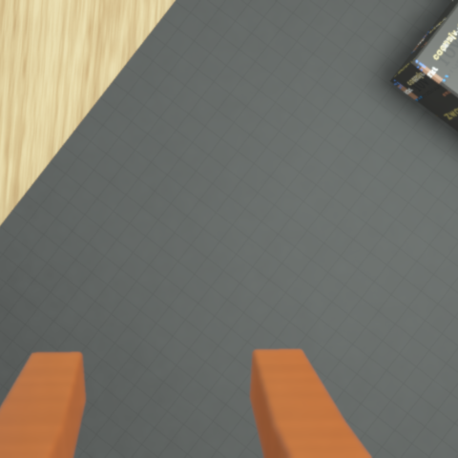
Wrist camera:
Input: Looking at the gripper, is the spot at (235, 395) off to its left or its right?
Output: right
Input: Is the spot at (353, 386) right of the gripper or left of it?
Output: right
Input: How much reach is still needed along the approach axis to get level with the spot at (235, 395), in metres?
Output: 0.113
